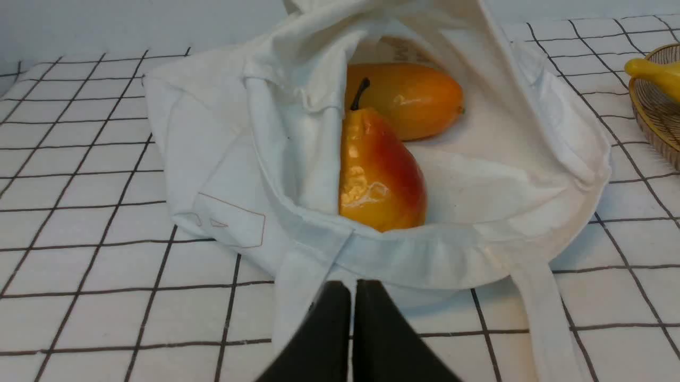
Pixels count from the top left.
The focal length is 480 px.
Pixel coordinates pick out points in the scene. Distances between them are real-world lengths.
- The spot at <363, 198> from the spot at <305, 80>, distance? No need to be exact.
- About 77 millimeters apart.
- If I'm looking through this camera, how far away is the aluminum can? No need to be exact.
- I don't see any aluminum can in this image.
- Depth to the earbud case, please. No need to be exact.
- There isn't an earbud case in this view.
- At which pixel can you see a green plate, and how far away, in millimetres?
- This image doesn't seem to have a green plate in it.
